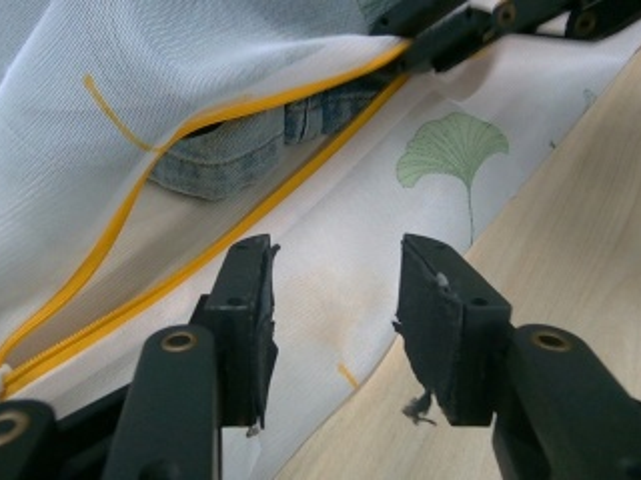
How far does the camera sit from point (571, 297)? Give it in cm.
19
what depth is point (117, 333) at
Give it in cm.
15
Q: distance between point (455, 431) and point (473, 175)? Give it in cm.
11
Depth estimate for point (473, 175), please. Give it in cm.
21
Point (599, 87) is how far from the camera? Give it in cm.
25
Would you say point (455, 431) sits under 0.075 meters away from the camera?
No
